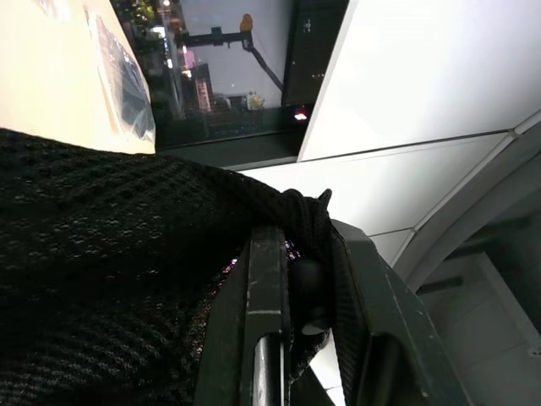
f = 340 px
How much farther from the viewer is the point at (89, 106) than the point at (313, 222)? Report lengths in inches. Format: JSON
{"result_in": 13.3}
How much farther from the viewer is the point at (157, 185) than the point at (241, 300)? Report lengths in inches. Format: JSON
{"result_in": 1.0}
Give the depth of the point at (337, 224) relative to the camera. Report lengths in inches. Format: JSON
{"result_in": 3.6}
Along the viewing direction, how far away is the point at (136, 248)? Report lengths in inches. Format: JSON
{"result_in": 3.4}
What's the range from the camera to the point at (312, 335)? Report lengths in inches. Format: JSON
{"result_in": 3.6}
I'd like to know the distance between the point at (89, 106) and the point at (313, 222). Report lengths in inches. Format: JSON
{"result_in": 17.3}
